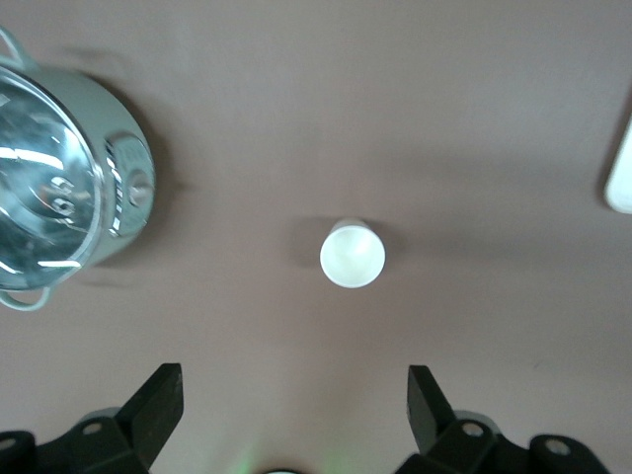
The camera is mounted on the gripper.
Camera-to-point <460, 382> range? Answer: It's roughly 603 mm from the lens.
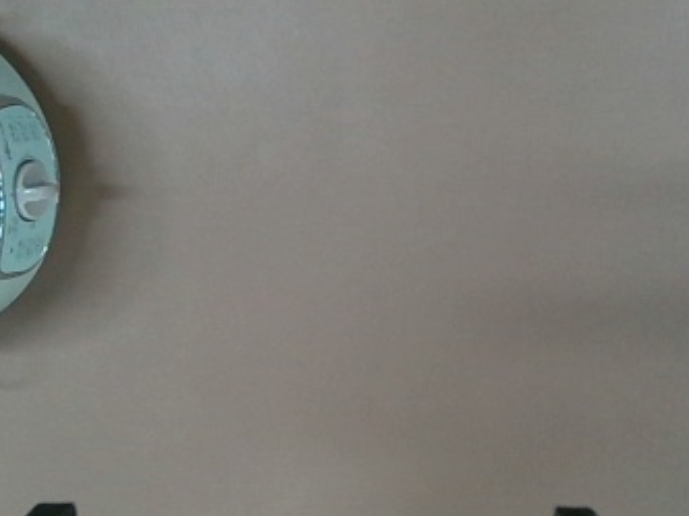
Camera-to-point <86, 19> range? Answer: It's roughly 598 mm from the lens.
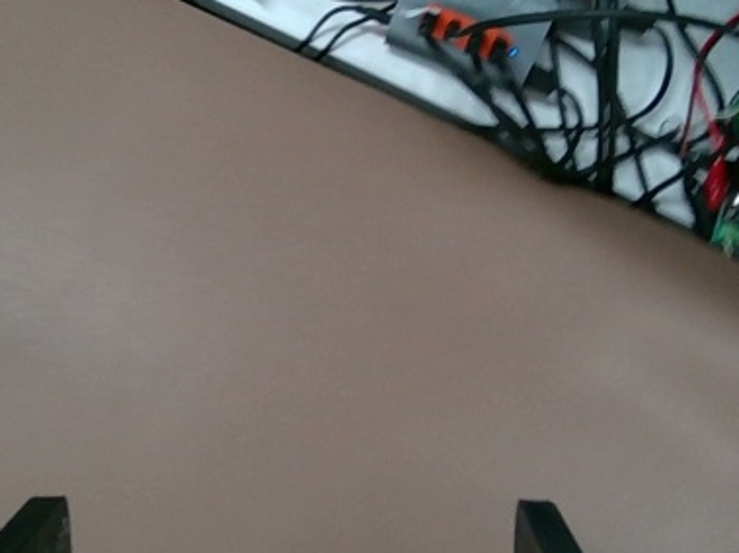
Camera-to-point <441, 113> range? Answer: It's roughly 485 mm from the lens.
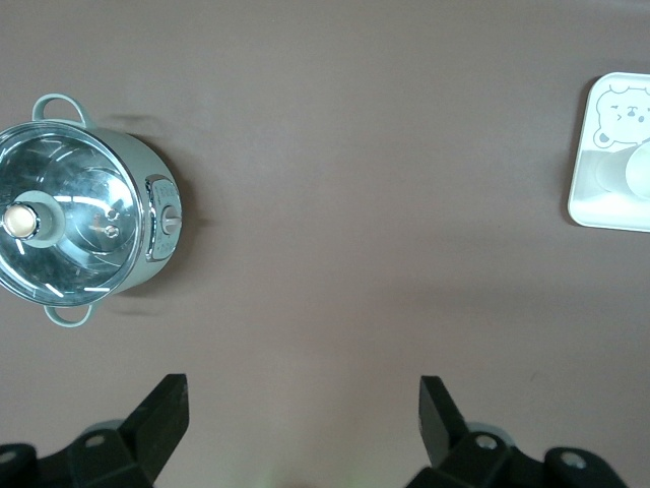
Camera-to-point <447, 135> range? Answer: It's roughly 591 mm from the lens.
